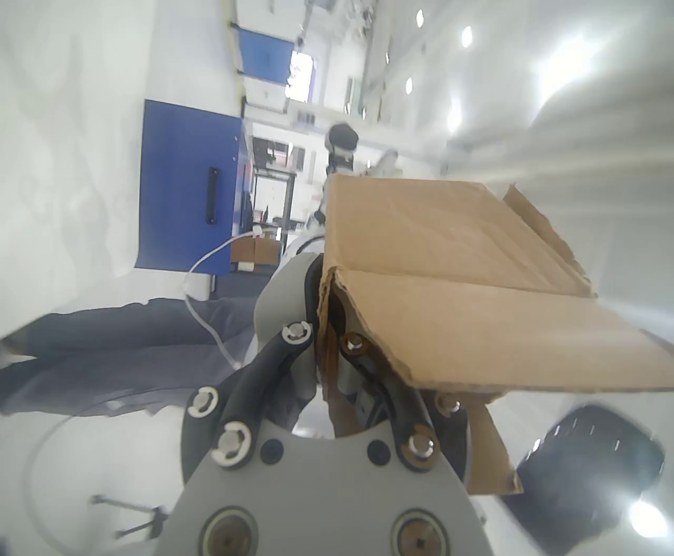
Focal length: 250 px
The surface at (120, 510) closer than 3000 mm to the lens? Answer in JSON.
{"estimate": true}
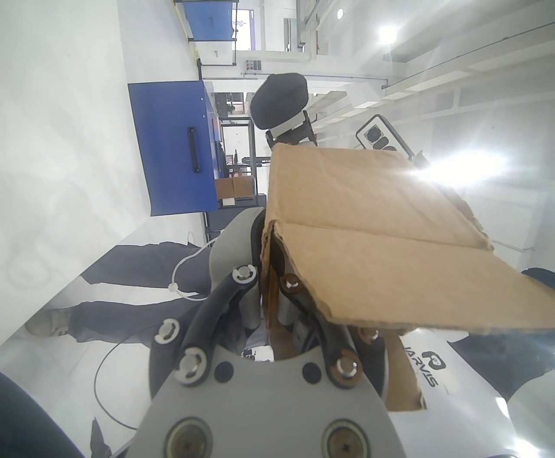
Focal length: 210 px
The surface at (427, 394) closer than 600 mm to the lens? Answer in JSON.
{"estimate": true}
